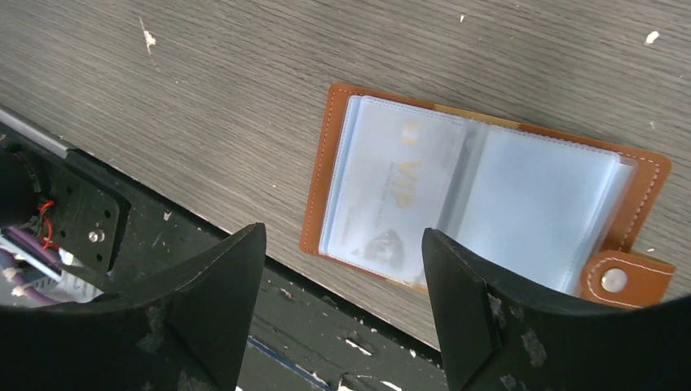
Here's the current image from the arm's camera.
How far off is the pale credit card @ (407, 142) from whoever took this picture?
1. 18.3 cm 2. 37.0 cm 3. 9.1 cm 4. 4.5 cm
1
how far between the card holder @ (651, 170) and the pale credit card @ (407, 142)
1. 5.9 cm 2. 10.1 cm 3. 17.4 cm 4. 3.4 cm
2
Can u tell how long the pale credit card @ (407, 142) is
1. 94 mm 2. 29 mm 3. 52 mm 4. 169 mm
1
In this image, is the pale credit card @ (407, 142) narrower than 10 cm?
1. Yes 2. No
1
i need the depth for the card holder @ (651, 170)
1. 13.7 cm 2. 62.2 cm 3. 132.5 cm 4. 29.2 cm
1
